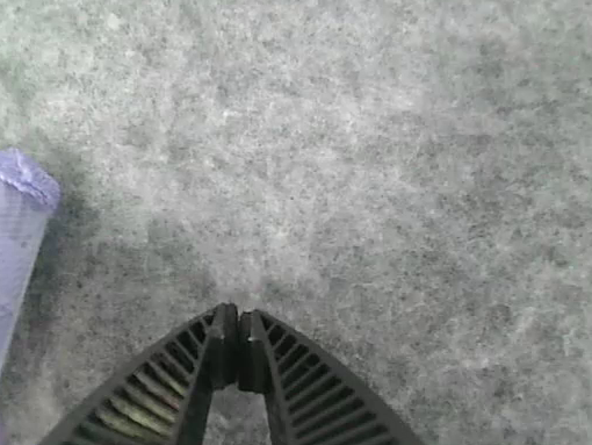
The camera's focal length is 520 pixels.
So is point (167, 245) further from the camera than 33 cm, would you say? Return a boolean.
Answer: false
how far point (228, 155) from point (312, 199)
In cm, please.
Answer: 2.7 cm
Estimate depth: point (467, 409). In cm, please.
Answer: 12.8 cm
